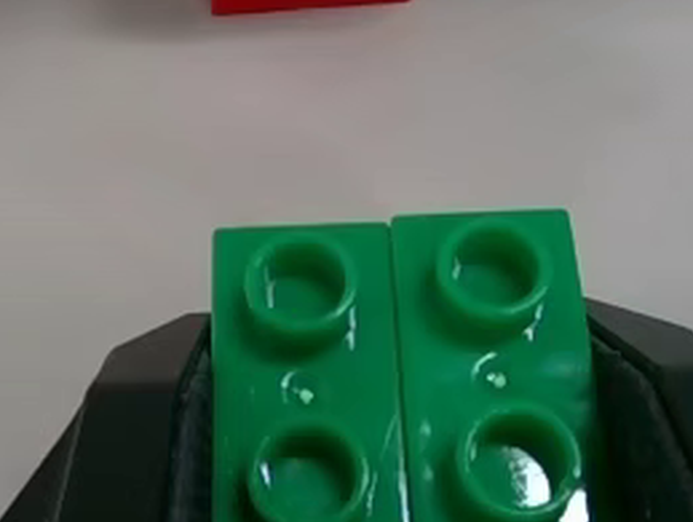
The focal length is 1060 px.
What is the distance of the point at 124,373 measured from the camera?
8.4cm

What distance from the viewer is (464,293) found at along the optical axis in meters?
0.087

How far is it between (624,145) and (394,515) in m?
0.081

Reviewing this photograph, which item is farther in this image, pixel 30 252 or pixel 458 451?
pixel 30 252

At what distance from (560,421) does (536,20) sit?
0.295 ft

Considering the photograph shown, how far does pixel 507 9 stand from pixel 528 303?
0.083m

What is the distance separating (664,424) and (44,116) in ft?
0.321

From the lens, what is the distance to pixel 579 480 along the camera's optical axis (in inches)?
3.28

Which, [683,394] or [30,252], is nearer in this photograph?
[683,394]

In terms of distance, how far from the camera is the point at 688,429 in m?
0.074

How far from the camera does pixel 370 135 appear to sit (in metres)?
0.145

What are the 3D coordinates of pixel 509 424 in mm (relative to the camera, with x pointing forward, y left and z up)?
(83, -13, -13)

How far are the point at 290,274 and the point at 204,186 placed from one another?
51mm

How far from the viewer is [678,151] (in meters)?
0.147

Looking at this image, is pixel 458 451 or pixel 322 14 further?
pixel 322 14

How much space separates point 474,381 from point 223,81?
7.6 cm

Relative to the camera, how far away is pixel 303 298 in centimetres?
9.1

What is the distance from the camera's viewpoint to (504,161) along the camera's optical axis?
0.473 feet

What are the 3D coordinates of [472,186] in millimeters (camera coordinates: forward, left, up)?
(142, -17, 10)

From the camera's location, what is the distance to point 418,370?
0.286ft

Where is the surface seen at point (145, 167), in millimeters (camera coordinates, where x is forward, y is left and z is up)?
(140, 27, 12)
